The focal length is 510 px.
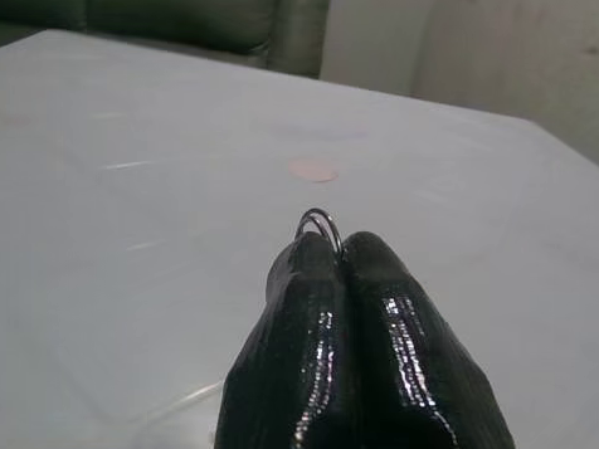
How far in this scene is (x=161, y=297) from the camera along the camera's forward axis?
10.39 inches

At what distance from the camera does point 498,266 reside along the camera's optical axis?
0.366 metres

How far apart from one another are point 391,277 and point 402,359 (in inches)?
0.57

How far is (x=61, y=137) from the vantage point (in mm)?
418

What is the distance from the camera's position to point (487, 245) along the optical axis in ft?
1.282

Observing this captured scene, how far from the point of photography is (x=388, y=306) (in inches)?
2.73

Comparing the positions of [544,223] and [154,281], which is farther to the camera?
[544,223]

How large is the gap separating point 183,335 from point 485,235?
265mm

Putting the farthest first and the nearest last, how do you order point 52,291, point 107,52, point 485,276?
point 107,52
point 485,276
point 52,291

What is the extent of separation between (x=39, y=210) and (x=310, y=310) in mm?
301

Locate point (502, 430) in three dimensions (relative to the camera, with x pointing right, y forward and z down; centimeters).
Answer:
(2.5, 6.2, 2.5)

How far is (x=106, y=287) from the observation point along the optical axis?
10.35 inches

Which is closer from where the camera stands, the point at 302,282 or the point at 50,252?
the point at 302,282

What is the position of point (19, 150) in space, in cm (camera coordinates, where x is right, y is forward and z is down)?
(-21.7, 38.5, -5.7)

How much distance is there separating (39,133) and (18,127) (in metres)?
0.021

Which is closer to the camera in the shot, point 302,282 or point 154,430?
point 302,282

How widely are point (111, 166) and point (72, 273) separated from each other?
142 millimetres

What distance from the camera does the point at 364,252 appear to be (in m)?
0.087

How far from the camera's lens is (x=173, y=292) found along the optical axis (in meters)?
0.270

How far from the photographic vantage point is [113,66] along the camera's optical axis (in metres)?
0.806

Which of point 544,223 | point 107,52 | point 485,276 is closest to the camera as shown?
point 485,276

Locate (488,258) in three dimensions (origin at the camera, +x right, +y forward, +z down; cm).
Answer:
(13.8, 37.2, 2.5)

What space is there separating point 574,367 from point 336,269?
254mm
